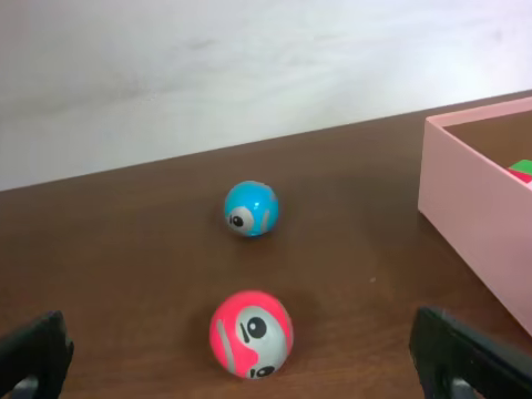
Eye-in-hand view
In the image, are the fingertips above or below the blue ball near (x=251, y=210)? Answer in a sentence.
In the image, the fingertips are below the blue ball near (x=251, y=210).

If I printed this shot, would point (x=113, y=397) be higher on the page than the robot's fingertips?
No.

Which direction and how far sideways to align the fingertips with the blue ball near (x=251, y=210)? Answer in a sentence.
To line the gripper up with the blue ball near (x=251, y=210), it needs to move 7 millimeters to the right.

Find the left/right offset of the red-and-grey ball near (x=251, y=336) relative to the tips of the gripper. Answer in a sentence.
Measured left/right from the fingertips, the red-and-grey ball near (x=251, y=336) sits 5 millimeters to the right.

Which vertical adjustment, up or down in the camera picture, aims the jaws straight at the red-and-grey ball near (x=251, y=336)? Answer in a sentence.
The gripper, to aim squarely at the red-and-grey ball near (x=251, y=336), must move in the image down.

